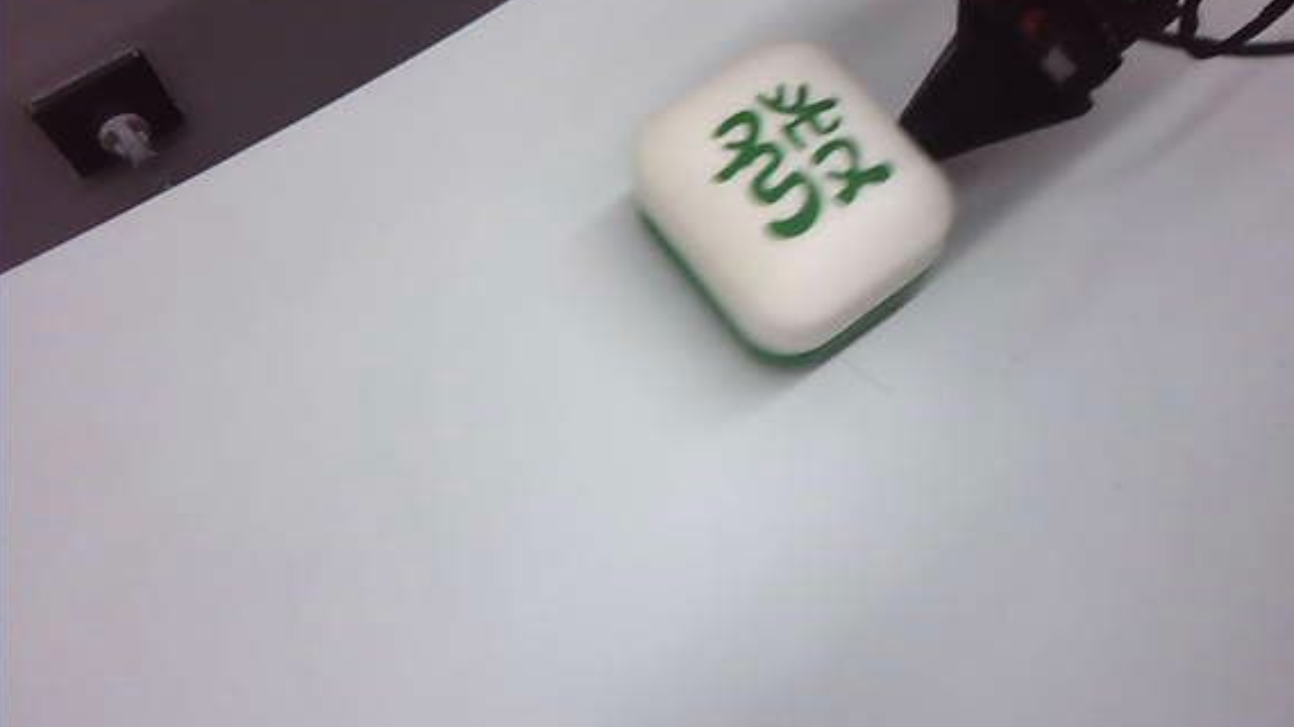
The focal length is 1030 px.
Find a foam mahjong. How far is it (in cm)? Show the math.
Location: (793, 198)
Endpoints: (689, 279), (891, 117)
Span in pixels = sqrt((891 - 689)**2 + (279 - 117)**2) = 259 px
Real span ~ 9.2 cm
Distance from the camera = focal length * real span / span in pixels = 1030 * 9.2 / 259 = 36.6 cm
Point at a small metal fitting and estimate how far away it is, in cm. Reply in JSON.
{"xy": [130, 137], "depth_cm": 76.8}
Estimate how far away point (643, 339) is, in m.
0.389
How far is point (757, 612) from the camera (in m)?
0.352
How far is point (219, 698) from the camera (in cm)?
32.8
